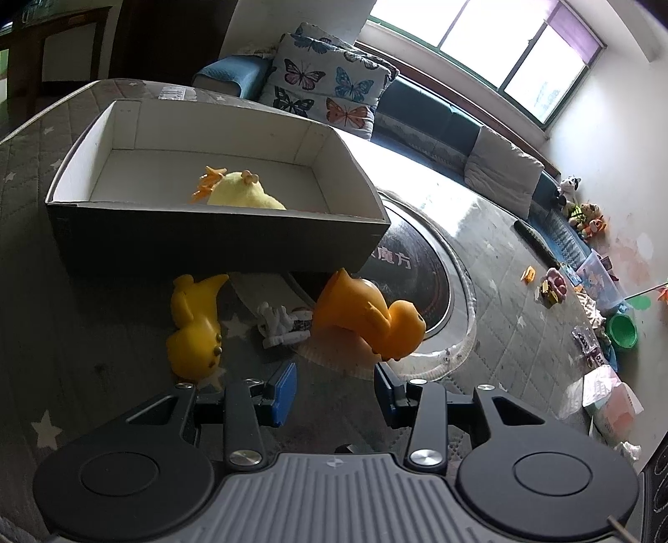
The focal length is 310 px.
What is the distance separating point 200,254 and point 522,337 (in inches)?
16.01

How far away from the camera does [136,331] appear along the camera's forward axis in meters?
0.186

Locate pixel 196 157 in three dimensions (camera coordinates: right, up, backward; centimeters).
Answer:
(-16.6, 16.0, -31.4)

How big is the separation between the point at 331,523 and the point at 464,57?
2986 mm

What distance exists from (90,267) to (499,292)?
49.5 cm

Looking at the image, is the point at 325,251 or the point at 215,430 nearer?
the point at 215,430

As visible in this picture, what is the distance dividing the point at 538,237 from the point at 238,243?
751mm

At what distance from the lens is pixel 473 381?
0.948 feet

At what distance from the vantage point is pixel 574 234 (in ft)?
5.751

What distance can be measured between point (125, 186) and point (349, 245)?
23.7 centimetres

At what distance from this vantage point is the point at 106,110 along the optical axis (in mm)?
204

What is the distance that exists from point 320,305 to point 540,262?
1.963 ft

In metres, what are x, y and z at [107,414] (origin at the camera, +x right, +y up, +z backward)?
(-0.144, -0.075, -0.145)

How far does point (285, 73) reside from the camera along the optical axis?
125.6 cm

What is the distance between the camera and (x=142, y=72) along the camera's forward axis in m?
1.425

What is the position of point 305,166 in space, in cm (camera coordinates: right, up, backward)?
(-4.2, 17.0, -39.1)

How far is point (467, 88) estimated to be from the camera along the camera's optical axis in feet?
6.569

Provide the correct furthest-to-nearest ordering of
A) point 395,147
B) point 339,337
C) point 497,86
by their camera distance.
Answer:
1. point 497,86
2. point 395,147
3. point 339,337

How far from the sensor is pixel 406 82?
153.0 cm

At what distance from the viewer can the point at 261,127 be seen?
0.324 m

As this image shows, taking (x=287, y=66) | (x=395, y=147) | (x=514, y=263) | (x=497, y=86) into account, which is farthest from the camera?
(x=497, y=86)

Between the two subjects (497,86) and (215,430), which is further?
(497,86)

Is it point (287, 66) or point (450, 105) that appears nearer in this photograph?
point (287, 66)
